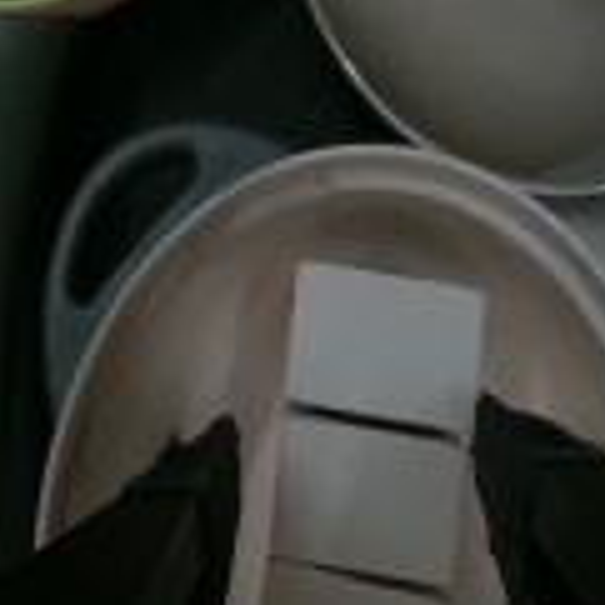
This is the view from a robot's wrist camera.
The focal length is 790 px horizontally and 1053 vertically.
Camera-to-spot at pixel 557,492 range (inches)? Answer in a sentence. Looking through the camera, the spot at pixel 557,492 is about 4.2 inches away.
Camera-to-spot at pixel 232,367 range (inches)? Answer in a sentence. Looking through the camera, the spot at pixel 232,367 is about 6.6 inches away.
Camera-to-spot at pixel 522,352 range (inches)? Answer in a sentence. Looking through the camera, the spot at pixel 522,352 is about 6.4 inches away.
Camera-to-spot at pixel 542,332 range (inches)? Answer in a sentence. Looking through the camera, the spot at pixel 542,332 is about 6.2 inches away.
Camera-to-spot at pixel 52,92 range (inches)? Answer in a sentence. Looking through the camera, the spot at pixel 52,92 is about 6.8 inches away.
